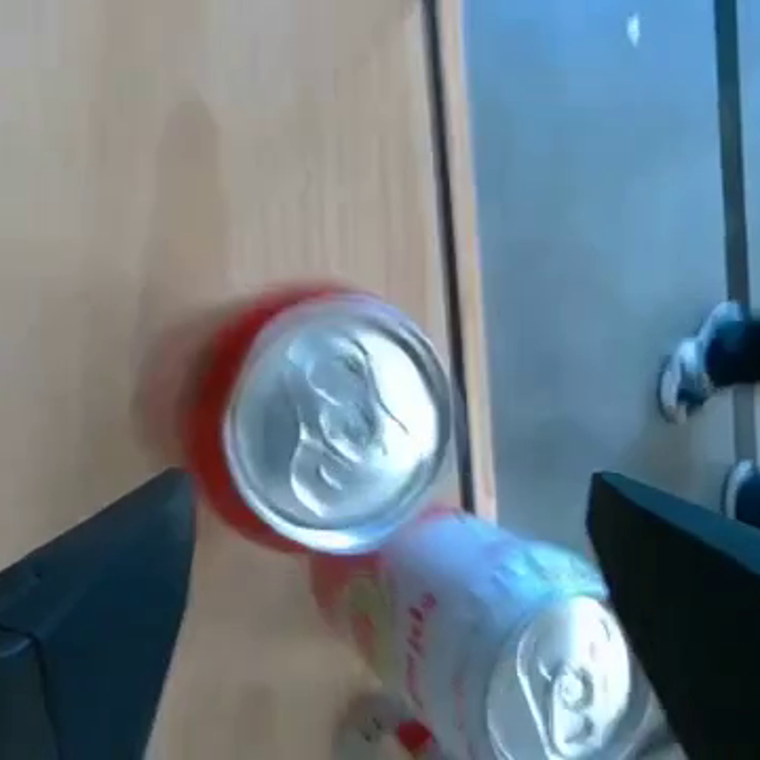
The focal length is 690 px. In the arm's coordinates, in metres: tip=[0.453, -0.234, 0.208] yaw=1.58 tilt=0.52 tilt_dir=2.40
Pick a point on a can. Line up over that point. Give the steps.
Can: at (319, 414)
Going straight down, the gripper lands at: (269, 454)
Error right in the picture ~ 0.015 m
Error up in the picture ~ 0.011 m
Picture right, in the arm's axes = (cos(yaw), sin(yaw)) = (cos(1.58), sin(1.58)) = (-0.009, 1.000)
Picture up, in the arm's axes = (-sin(yaw), cos(yaw)) = (-1.000, -0.009)
Move = error right * picture right + error up * picture up = 0.015 * (-0.009, 1.000) + 0.011 * (-1.000, -0.009) = (-0.011, 0.015) m
Goal = tip + move = (0.453, -0.234) + (-0.011, 0.015) = (0.442, -0.219) m
Distance to move = sqrt((-0.011)**2 + 0.015**2) = 0.019 m
Lined up already (within 0.02 m)? 0.019 < 0.02, so yes
